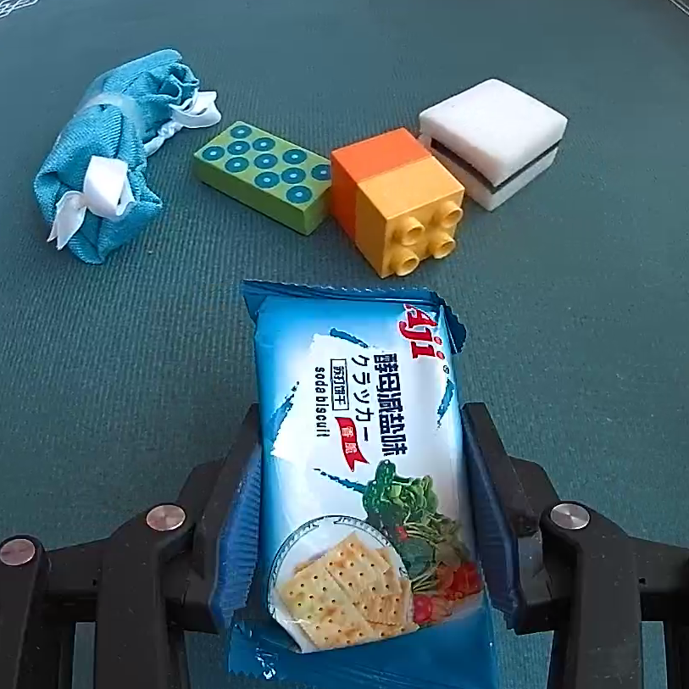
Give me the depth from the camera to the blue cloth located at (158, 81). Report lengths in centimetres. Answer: Around 20.5 centimetres
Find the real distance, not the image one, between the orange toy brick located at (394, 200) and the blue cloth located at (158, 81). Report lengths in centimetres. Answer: Around 12.5 centimetres
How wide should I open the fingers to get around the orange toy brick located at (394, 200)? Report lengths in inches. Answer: Around 1.6 inches
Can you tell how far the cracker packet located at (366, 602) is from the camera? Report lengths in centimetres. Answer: Around 8.7 centimetres
